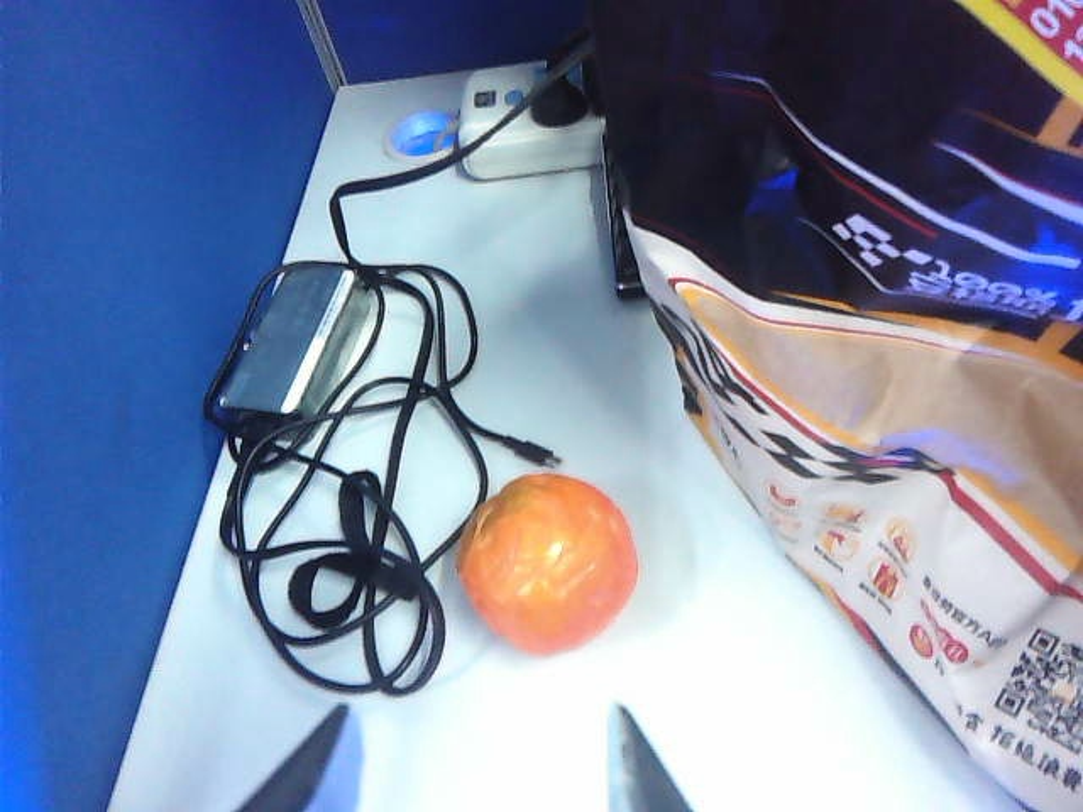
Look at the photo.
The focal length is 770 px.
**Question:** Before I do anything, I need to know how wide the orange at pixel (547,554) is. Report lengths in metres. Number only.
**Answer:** 0.069

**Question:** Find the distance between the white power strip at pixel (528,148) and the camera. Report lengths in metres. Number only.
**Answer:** 0.537

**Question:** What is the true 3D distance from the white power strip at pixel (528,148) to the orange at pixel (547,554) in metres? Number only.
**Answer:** 0.340

